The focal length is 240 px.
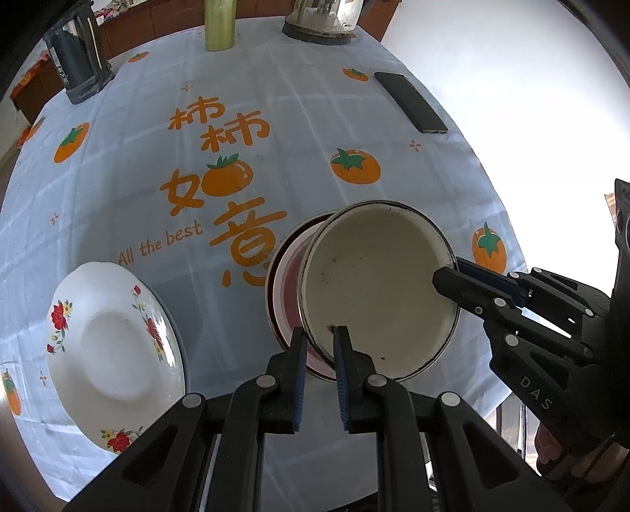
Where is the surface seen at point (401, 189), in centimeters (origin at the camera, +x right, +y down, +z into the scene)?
(10.4, -10.1, 27.4)

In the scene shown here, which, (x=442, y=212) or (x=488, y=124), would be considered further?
(x=488, y=124)

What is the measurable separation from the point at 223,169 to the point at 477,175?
0.387 m

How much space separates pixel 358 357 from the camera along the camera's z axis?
0.321 ft

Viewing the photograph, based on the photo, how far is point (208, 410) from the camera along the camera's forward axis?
0.221 ft

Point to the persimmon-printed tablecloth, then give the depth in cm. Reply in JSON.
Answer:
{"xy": [275, 117], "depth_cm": 26.3}

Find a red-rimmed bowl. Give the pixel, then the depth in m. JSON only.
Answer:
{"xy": [285, 291], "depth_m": 0.157}

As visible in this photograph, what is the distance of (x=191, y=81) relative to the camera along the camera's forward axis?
0.847 feet

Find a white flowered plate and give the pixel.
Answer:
(110,342)

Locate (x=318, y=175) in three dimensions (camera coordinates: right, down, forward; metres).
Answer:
(0.001, -0.106, 0.254)

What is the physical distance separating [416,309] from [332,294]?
0.197ft

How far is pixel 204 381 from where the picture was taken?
0.614 ft

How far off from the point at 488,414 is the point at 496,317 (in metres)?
0.268

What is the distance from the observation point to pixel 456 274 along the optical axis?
12.9cm

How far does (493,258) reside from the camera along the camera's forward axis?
0.939 ft

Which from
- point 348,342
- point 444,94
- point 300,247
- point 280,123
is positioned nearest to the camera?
point 348,342

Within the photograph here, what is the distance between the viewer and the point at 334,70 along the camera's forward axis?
0.316m

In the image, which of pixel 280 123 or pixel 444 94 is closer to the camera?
pixel 280 123

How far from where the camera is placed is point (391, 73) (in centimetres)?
33.8

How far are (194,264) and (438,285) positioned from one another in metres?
0.205
